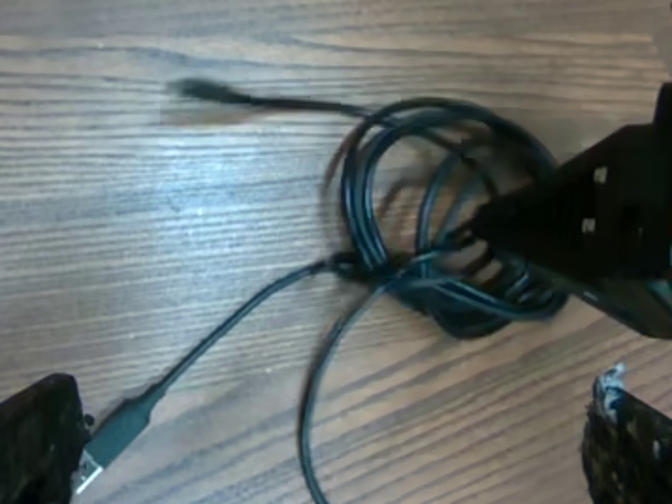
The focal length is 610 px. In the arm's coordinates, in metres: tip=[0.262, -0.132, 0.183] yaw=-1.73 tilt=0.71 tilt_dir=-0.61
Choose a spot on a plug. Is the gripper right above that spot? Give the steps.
Plug: pixel (115, 433)
Where the gripper would land: (186, 340)
Gap right in the image ≈ -0.027 m
Gap up in the image ≈ -0.038 m
Image right, in the arm's axes = (cos(yaw), sin(yaw)) = (cos(-1.73), sin(-1.73)) = (-0.159, -0.987)
Image up, in the arm's axes = (-sin(yaw), cos(yaw)) = (0.987, -0.159)
Move = gap right × image right + gap up × image up = -0.027 × (-0.159, -0.987) + (-0.038) × (0.987, -0.159) = (-0.033, 0.033) m
New position = tip + move = (0.262, -0.132) + (-0.033, 0.033) = (0.229, -0.099) m
Length of the move = √((-0.033)² + 0.033²) = 0.047 m
Lined up (within 0.02 m)? 0.047 ≥ 0.02, so no
